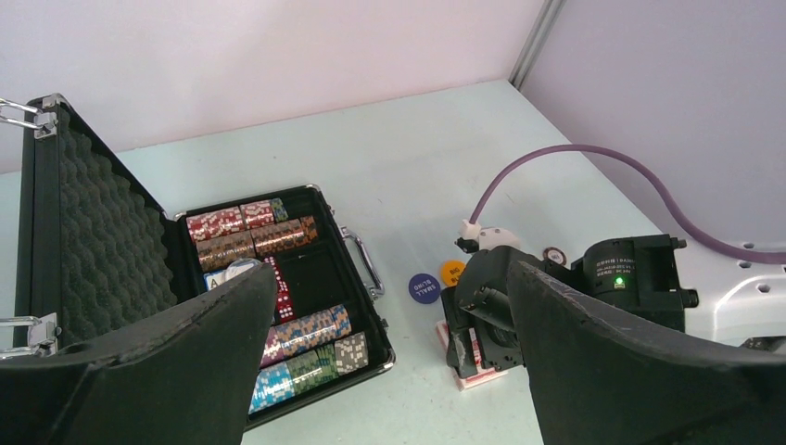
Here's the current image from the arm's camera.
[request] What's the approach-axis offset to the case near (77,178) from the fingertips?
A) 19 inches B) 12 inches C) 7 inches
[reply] C
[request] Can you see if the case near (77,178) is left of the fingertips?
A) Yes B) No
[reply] A
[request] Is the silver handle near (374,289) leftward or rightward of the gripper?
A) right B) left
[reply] B
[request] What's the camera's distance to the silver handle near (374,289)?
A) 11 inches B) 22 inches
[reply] B
